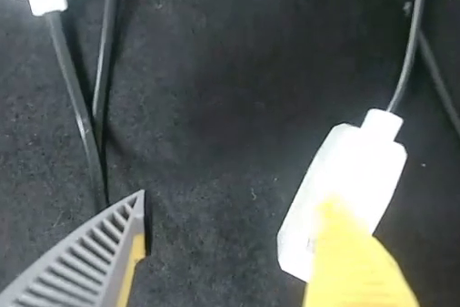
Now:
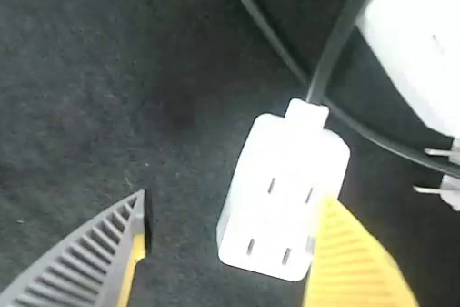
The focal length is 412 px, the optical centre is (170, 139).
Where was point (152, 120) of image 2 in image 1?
[294, 137]
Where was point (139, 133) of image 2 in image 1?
[278, 147]
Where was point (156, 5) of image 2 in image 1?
[329, 29]
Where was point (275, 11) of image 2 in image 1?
[443, 56]
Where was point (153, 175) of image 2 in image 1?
[280, 191]
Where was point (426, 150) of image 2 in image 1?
out of view
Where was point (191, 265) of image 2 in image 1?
[295, 290]
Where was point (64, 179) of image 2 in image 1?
[190, 178]
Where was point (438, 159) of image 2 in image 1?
out of view
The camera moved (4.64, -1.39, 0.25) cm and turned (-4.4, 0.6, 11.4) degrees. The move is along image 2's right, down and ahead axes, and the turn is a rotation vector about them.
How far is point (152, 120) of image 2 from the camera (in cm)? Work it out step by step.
Same point in image 1: (294, 137)
Lens distortion: small
With the camera's turn undone = (294, 137) rotated by (4.4, -0.6, -11.4) degrees = (284, 81)
Disparity in x = 284 - 152 = 132 px
Pixels from centre = 284 - 170 = 114 px
Depth = (focal length * move right - pixels from centre * move ahead) / disparity = (412 * 4.64 - 114 * 0.25) / 132 = (1911.68 - 28.5) / 132 = 1883.18 / 132 = 14.3 cm
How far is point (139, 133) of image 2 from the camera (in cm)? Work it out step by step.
Same point in image 1: (278, 147)
Lens distortion: small
With the camera's turn undone = (278, 147) rotated by (4.4, -0.6, -11.4) degrees = (270, 94)
Disparity in x = 270 - 139 = 131 px
Pixels from centre = 270 - 170 = 100 px
Depth = (focal length * move right - pixels from centre * move ahead) / disparity = (412 * 4.64 - 100 * 0.25) / 131 = (1911.68 - 25) / 131 = 1886.68 / 131 = 14.4 cm
